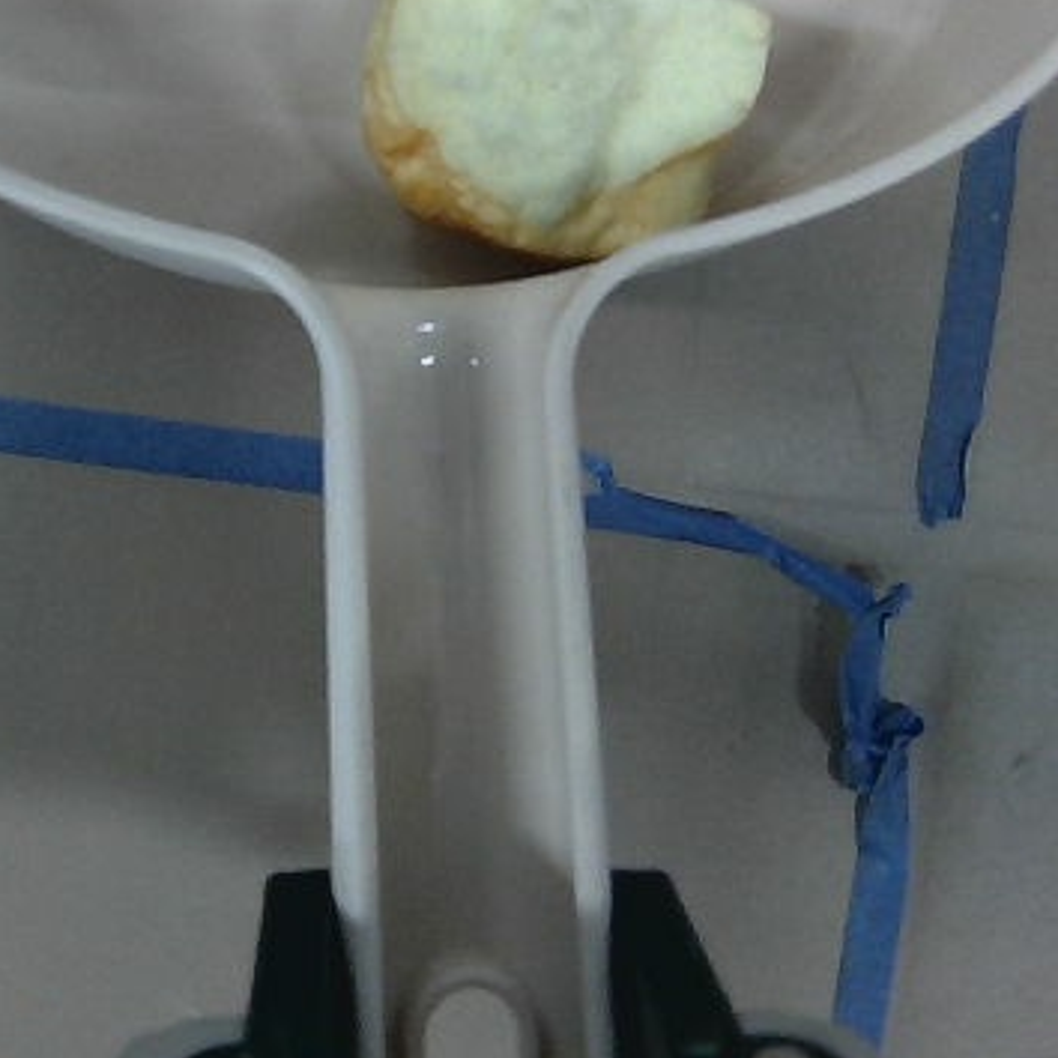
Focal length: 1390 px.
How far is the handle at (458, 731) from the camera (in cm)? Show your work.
Physical size ≈ 2.9 cm
Opposite edges: (334, 736), (597, 727)
Size in the image = √((597 - 334)² + (736 - 727)²) = 263 px
Depth = focal length × physical size / size in the image = 1390 × 2.9 / 263 = 15.3 cm
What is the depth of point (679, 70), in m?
0.208
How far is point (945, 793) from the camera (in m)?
0.253
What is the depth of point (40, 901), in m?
0.253
